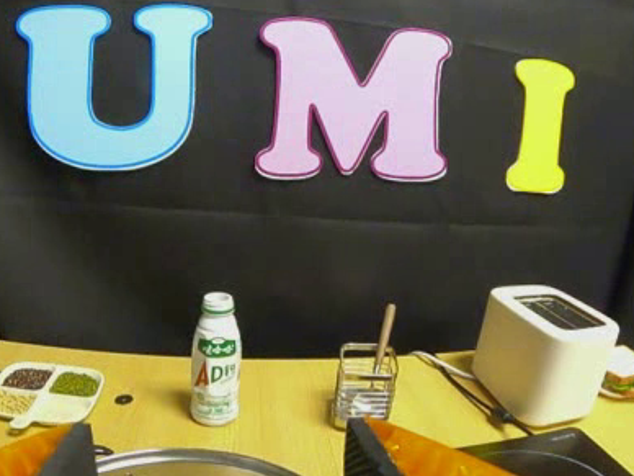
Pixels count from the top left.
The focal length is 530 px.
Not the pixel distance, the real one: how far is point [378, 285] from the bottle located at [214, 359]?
About 41.6 centimeters, straight-line.
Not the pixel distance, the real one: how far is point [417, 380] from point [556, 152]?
About 61.6 centimeters, straight-line.
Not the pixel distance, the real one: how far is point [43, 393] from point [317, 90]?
About 70.9 centimeters, straight-line.
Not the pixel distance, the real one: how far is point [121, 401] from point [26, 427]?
About 15.7 centimeters, straight-line.
